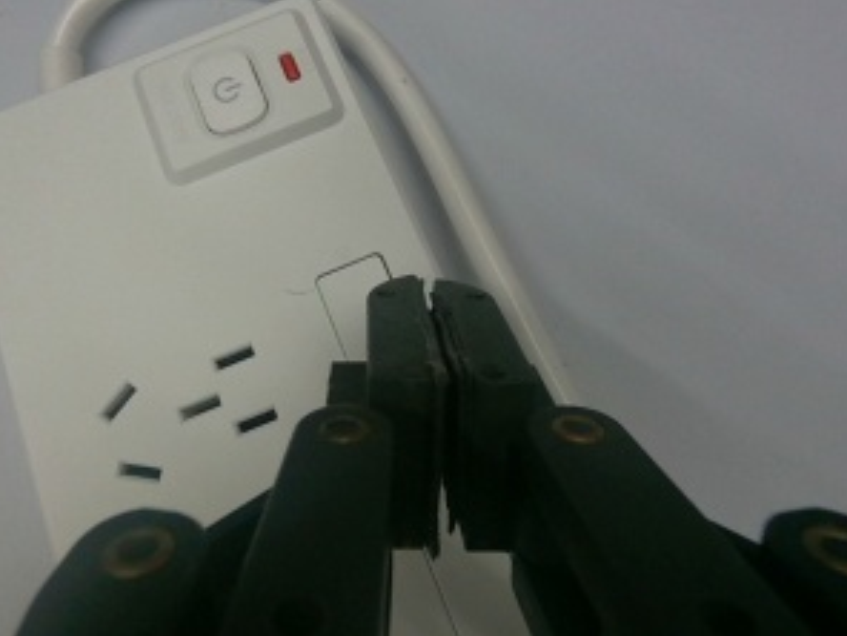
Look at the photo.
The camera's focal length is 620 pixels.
(1) need width of the button
Solution: 1.2 cm
(2) Tell me the distance between the camera and the button.
[A] 136.3 cm
[B] 61.9 cm
[C] 12.8 cm
[D] 28.2 cm
Solution: [C]
(3) What's the length of the vector from the red switch light @ [290, 67] to the button @ [227, 87]?
[A] 1.4 cm
[B] 2.6 cm
Solution: [A]
(4) Checking: how far is the red switch light from my camera right now?
[A] 7.2 cm
[B] 12.8 cm
[C] 40.3 cm
[D] 22.8 cm
Solution: [B]
